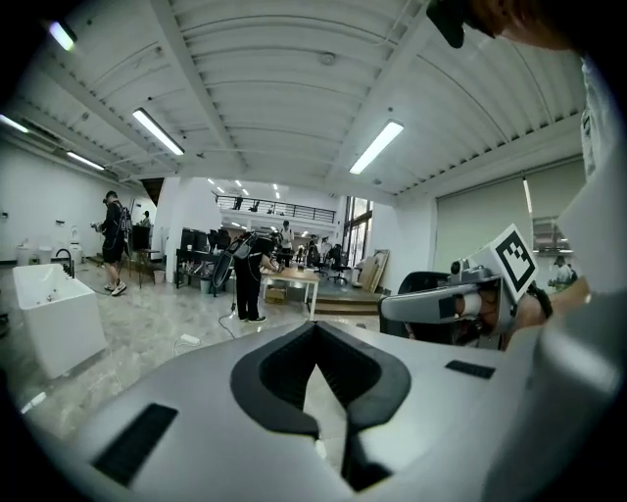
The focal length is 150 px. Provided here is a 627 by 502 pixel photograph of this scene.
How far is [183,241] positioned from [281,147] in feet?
10.77

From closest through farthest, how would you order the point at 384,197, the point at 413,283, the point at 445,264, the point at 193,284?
the point at 413,283
the point at 445,264
the point at 193,284
the point at 384,197

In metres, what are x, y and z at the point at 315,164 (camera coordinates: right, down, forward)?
(0.082, -1.676, 2.674)

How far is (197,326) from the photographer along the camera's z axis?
150.5 centimetres

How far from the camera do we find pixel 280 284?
10.832 feet

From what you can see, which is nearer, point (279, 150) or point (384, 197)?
point (279, 150)

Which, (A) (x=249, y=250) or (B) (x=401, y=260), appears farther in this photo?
(B) (x=401, y=260)

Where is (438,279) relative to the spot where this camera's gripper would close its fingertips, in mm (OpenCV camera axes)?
(595, 94, 459)

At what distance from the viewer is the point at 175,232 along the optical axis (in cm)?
272.2

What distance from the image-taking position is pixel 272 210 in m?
5.39

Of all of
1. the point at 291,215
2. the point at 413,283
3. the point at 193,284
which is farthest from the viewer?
the point at 291,215

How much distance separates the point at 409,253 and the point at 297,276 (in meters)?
2.50

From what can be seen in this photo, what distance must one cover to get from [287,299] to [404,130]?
3.65 m

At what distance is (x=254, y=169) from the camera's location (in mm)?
2965

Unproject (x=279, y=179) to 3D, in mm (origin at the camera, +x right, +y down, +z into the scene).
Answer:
(-710, -1536, 3057)

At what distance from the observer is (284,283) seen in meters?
3.35

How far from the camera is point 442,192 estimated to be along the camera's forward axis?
2.21 m

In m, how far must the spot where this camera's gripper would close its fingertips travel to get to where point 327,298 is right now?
3.12

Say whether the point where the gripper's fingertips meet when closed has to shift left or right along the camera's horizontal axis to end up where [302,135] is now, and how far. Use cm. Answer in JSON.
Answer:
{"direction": "left", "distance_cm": 15.2}

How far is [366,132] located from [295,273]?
97.52 inches

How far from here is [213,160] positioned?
252.8 centimetres

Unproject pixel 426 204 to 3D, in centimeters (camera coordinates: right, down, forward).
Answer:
(236.1, -92.1, 251.9)

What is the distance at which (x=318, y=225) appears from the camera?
18.093ft

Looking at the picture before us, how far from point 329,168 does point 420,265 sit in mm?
2704

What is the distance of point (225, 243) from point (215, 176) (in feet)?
5.24

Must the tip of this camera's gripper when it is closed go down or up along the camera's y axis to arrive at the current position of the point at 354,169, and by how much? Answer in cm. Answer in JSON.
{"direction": "up", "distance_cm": 131.1}
